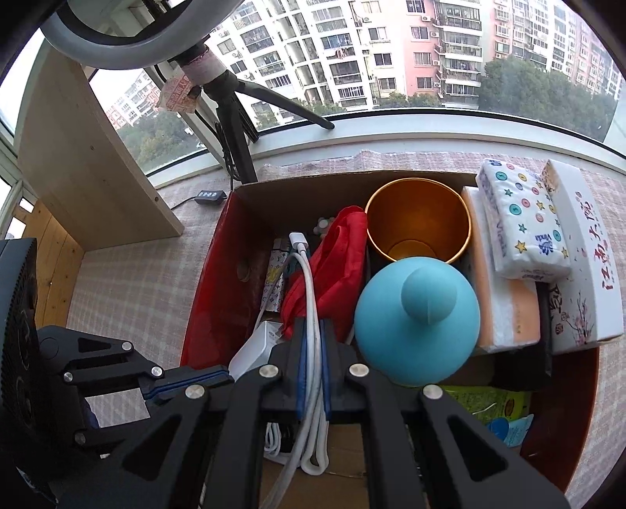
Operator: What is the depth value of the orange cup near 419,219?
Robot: Around 18.2 centimeters
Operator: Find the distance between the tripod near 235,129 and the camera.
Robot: Around 19.0 centimeters
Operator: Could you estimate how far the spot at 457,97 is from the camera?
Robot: Around 22.7 centimeters
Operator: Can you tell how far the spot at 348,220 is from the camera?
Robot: Around 13.0 centimeters
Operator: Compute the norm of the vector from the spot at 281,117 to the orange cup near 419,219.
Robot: Around 25.7 centimeters
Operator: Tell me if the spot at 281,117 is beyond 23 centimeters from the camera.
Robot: Yes
